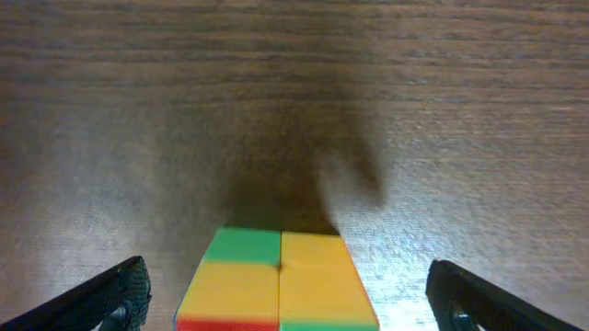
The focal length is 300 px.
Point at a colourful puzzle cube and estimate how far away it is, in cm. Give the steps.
Location: (277, 279)
Endpoints: (192, 279), (359, 279)
Apparent size = 359 - 192 = 167 px
Actual size: about 4.9 cm
Depth = focal length * actual size / apparent size = 300 * 4.9 / 167 = 8.8 cm
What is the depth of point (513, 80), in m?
0.109
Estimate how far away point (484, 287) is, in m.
0.073
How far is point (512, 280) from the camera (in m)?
0.126
